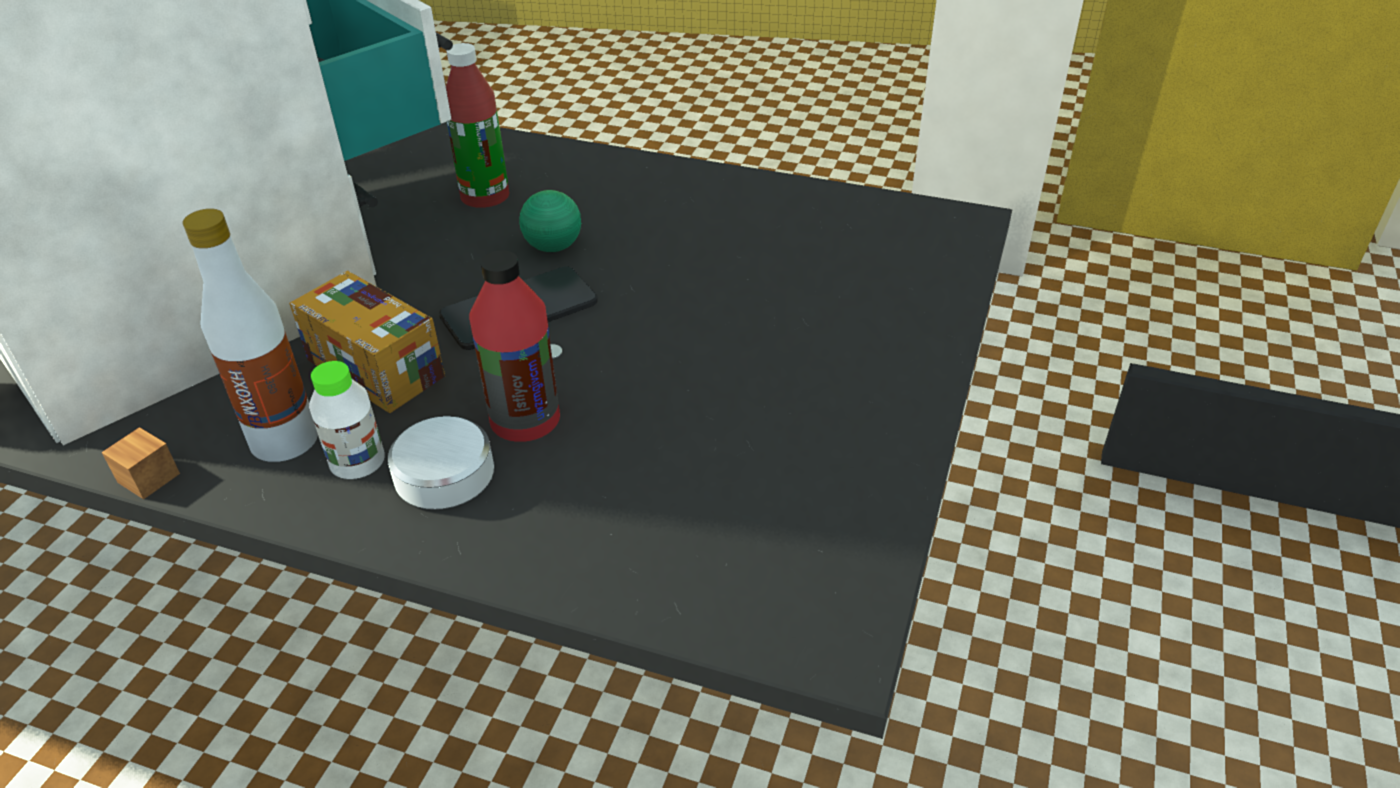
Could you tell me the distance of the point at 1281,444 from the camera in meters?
1.840

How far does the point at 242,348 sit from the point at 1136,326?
192.5 centimetres

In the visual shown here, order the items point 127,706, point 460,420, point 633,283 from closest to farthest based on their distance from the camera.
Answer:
point 460,420
point 633,283
point 127,706

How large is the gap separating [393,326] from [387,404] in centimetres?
7.2

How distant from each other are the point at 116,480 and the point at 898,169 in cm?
222.1

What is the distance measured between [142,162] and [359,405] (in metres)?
0.271

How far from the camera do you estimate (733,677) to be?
79.3cm

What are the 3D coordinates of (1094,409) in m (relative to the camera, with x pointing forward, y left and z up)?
(2.111, -0.763, -0.030)

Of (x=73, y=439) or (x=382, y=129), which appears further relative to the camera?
(x=382, y=129)

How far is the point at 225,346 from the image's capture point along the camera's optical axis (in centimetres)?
87.6

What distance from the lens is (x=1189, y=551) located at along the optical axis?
6.042ft

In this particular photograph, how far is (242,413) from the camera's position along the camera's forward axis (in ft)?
3.043

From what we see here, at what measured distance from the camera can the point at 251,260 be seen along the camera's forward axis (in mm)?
1018

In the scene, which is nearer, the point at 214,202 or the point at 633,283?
the point at 214,202

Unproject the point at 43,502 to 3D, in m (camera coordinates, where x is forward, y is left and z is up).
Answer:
(1.968, 1.184, -0.196)

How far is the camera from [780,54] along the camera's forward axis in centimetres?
333.7

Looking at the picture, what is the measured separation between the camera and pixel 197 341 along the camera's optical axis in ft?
3.352
